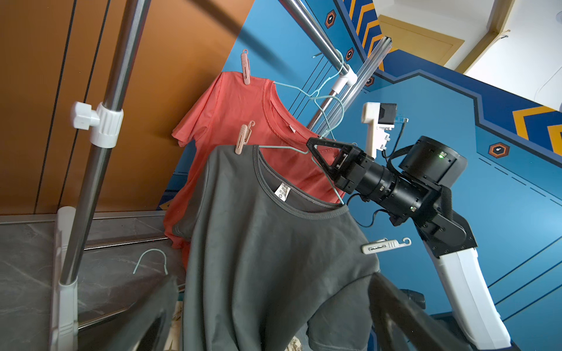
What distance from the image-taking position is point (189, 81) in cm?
49.1

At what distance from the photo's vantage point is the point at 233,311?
0.362 metres

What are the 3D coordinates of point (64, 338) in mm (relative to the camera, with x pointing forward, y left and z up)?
(326, 350, -259)

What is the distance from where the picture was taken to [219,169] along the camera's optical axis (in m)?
0.407

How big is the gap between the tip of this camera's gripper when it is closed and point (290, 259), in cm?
28.8

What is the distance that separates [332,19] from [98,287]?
0.926m

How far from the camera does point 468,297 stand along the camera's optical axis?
0.321m

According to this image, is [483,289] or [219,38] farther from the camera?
[219,38]

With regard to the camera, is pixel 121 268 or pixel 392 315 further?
pixel 121 268

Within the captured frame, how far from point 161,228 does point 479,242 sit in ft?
3.312

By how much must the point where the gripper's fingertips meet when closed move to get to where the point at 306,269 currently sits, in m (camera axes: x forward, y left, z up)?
(0.247, -0.055, -0.108)

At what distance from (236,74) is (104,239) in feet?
1.721

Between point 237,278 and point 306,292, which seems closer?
point 306,292

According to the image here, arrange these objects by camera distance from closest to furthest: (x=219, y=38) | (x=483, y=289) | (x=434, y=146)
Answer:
(x=434, y=146) → (x=483, y=289) → (x=219, y=38)

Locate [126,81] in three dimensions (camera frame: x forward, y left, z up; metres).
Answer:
(0.238, 0.180, 0.104)

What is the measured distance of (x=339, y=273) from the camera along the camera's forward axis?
0.323 metres

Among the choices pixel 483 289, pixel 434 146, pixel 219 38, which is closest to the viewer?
pixel 434 146

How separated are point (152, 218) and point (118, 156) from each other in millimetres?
230

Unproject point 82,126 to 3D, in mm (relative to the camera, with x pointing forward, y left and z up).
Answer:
(233, 229, 51)

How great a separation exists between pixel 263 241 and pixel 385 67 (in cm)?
86.3

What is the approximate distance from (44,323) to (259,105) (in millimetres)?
561

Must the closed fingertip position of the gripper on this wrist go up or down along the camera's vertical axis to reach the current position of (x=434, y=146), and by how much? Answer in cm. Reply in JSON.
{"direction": "up", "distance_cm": 8.7}

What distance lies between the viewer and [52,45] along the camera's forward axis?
333 millimetres

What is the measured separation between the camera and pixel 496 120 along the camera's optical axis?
61.5 cm

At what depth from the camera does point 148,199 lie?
25.44 inches

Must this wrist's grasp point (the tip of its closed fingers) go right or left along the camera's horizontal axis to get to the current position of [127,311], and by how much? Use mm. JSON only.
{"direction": "left", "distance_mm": 54}

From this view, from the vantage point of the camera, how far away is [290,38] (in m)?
0.577
